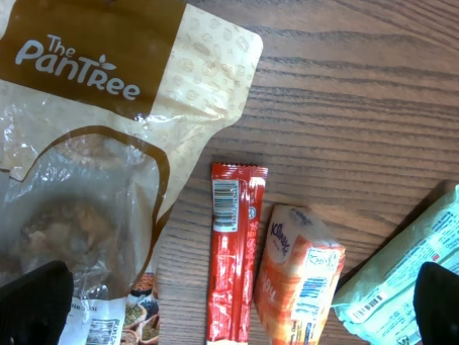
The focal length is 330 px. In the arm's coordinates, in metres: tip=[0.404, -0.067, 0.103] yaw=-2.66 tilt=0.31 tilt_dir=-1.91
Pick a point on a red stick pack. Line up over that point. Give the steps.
Red stick pack: pixel (237, 179)
Spot straight below the gripper: (196, 176)
Offset right in the picture: about 0.023 m
Offset up in the picture: about -0.001 m
Picture right, in the arm's axes = (cos(yaw), sin(yaw)) = (cos(-2.66), sin(-2.66)) = (-0.886, -0.463)
Picture up, in the arm's axes = (-sin(yaw), cos(yaw)) = (0.463, -0.886)
Move = offset right * picture right + offset up * picture up = 0.023 * (-0.886, -0.463) + (-0.001) * (0.463, -0.886) = (-0.021, -0.010) m
Goal = tip + move = (0.404, -0.067) + (-0.021, -0.010) = (0.383, -0.077) m
Length of the move = sqrt((-0.021)^2 + (-0.010)^2) = 0.023 m
Already lined up (within 0.02 m)? 0.023 >= 0.02, so no
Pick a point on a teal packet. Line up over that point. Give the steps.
Teal packet: pixel (448, 238)
Spot straight below the gripper: (196, 176)
Offset right in the picture: about 0.169 m
Offset up in the picture: about -0.048 m
Picture right, in the arm's axes = (cos(yaw), sin(yaw)) = (cos(-2.66), sin(-2.66)) = (-0.886, -0.463)
Picture up, in the arm's axes = (-sin(yaw), cos(yaw)) = (0.463, -0.886)
Move = offset right * picture right + offset up * picture up = 0.169 * (-0.886, -0.463) + (-0.048) * (0.463, -0.886) = (-0.172, -0.036) m
Goal = tip + move = (0.404, -0.067) + (-0.172, -0.036) = (0.232, -0.103) m
Length of the move = sqrt((-0.172)^2 + (-0.036)^2) = 0.176 m
Already lined up (within 0.02 m)? 0.176 >= 0.02, so no
